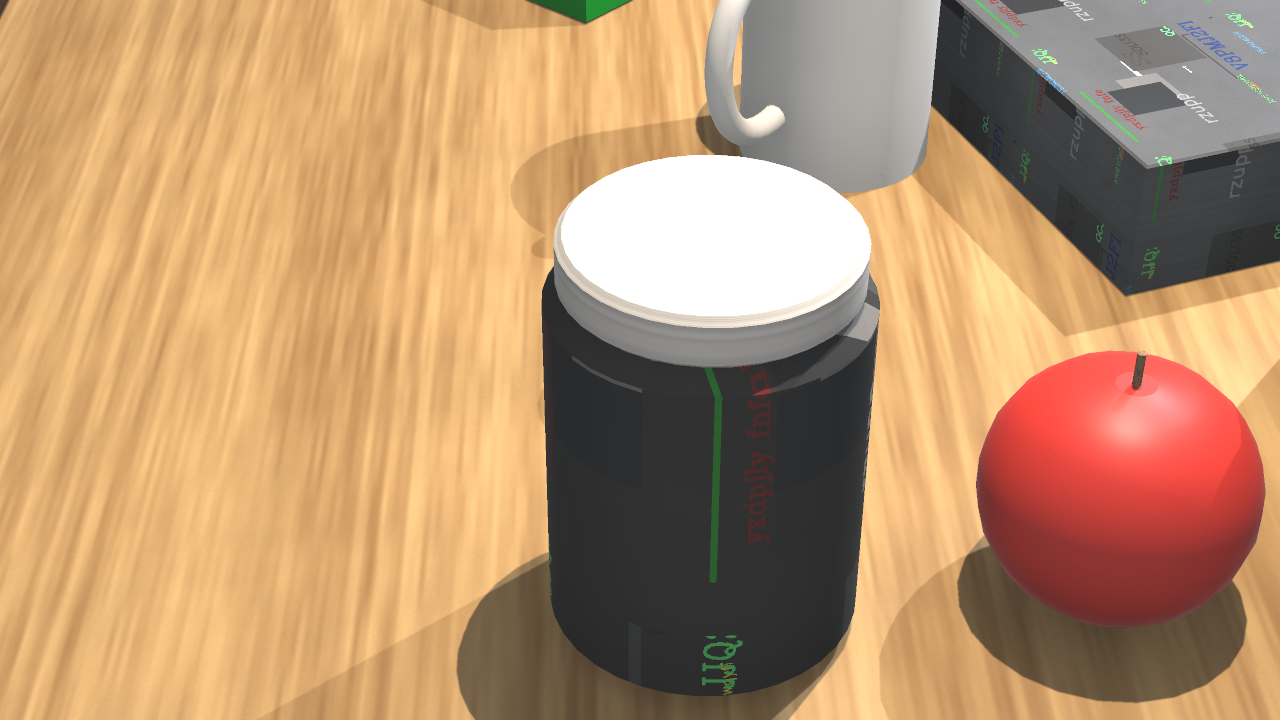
Distance from camera: which is greater, the spot at pixel (740,251) or the spot at pixel (744,125)? Format: JSON -> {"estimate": "spot at pixel (744,125)"}
please estimate depth for the jar located at (707,421)
I need it in cm. A rough figure will do. Format: JSON -> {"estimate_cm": 51}
How far does the spot at pixel (1091,238) lie from the point of view of this shot in cm? A rough figure will do. Format: JSON -> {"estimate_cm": 74}
depth of the spot at pixel (344,235)
I need it in cm. A rough figure will do. Format: JSON -> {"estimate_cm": 76}
Report the depth value at the spot at pixel (347,525). I need it in cm. A rough figure will do. Format: JSON -> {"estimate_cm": 63}
Quick one: depth of the spot at pixel (553,572) in cm? A rough figure will do. Format: JSON -> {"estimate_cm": 58}
